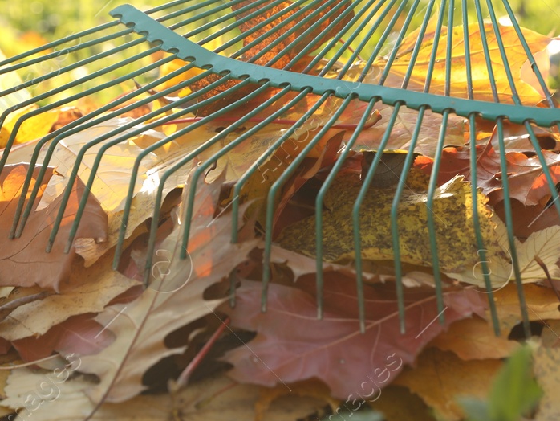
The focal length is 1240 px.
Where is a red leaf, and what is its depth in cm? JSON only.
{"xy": [338, 334], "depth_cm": 74.7}
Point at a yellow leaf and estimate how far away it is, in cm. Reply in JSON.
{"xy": [408, 226], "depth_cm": 80.9}
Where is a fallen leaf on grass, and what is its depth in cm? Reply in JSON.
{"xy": [130, 418], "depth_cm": 72.0}
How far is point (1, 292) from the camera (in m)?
0.81
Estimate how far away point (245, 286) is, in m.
0.77
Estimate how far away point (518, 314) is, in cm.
77.0
